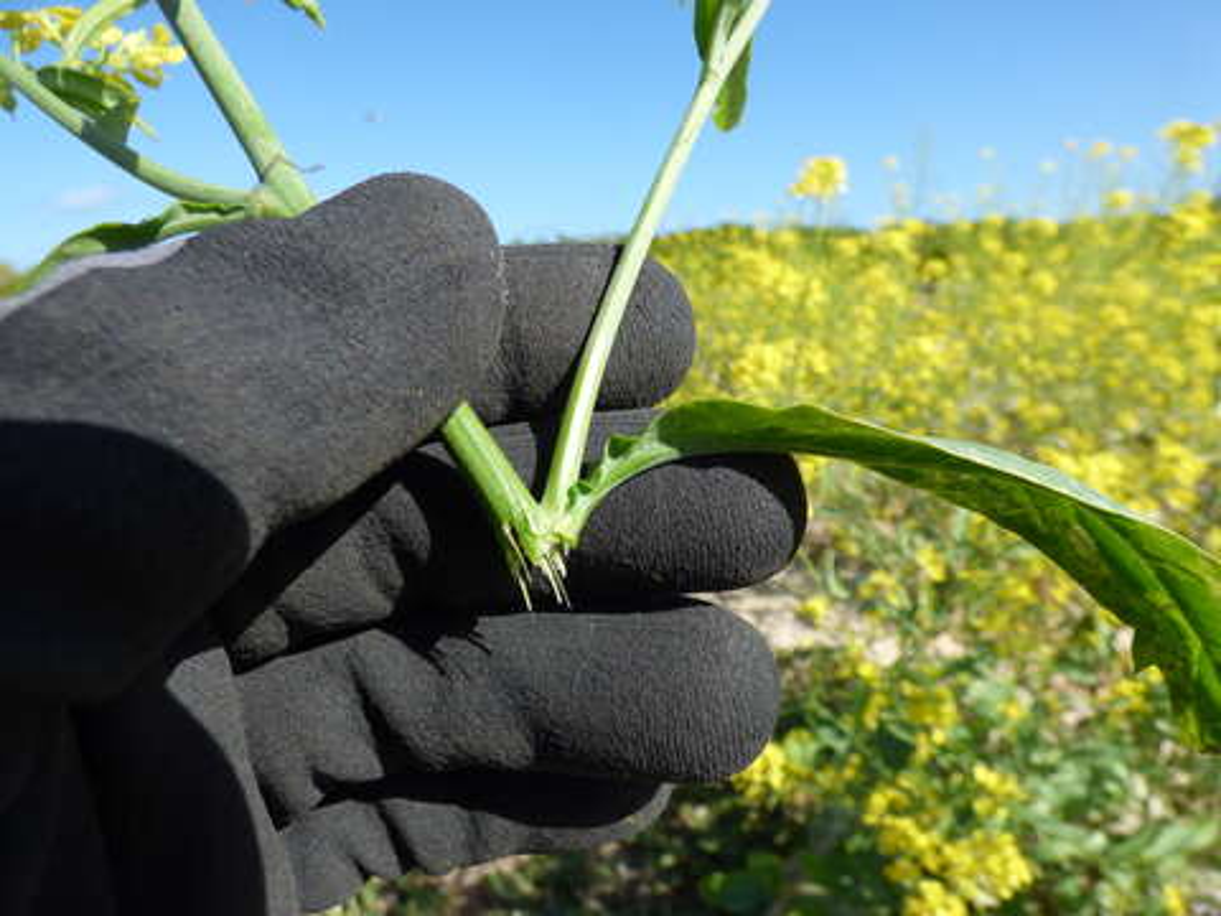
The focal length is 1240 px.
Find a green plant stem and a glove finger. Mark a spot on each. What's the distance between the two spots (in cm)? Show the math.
Green plant stem: at (507, 505), depth ≈ 15.2 cm
Glove finger: at (466, 555), depth ≈ 17.8 cm
Offset across the image ≈ 1.1 cm
Depth offset = 17.8 - 15.2 = 2.6 cm
Distance = √(offset across the image² + depth offset²) = √(1.1² + 2.6²) = 2.8 cm
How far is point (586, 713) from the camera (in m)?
0.181
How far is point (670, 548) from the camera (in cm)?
17.0
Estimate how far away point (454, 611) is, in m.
0.192
